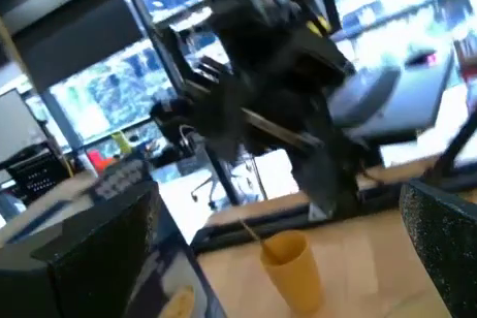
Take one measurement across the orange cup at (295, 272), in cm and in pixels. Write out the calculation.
Physical size ≈ 6.9 cm
Edges: (272, 280), (316, 265)
Size in the image = sqrt((316 - 272)^2 + (280 - 265)^2) = 46 px
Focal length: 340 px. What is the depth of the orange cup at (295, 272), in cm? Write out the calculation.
Distance from the camera = focal length * physical size / size in the image = 340 * 6.9 / 46 = 51.0 cm
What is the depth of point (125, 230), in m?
0.084
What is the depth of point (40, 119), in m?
3.363
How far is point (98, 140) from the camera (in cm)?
345.5
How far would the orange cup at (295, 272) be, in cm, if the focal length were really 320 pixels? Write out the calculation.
Distance from the camera = focal length * physical size / size in the image = 320 * 6.9 / 46 = 48.0 cm
